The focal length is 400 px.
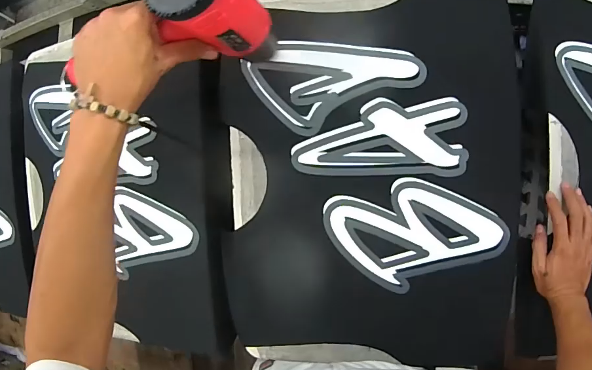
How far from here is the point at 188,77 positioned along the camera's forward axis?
0.574m

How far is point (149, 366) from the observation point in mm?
1468

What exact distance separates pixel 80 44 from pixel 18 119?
0.502m

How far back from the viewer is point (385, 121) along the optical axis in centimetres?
52.7

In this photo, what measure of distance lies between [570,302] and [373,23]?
0.464 m

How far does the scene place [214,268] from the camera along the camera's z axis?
60.0 cm

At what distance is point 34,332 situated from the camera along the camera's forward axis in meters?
0.286

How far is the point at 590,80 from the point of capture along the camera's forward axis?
17.90 inches

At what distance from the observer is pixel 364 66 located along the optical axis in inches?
20.67

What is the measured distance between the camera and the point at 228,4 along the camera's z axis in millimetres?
321

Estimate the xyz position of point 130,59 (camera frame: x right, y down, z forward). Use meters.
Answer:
(-0.140, -0.108, 0.311)

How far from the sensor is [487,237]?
1.671 ft

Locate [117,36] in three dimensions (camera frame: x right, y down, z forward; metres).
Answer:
(-0.151, -0.129, 0.304)

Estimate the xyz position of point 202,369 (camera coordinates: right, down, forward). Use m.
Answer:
(-0.372, 0.724, 1.446)
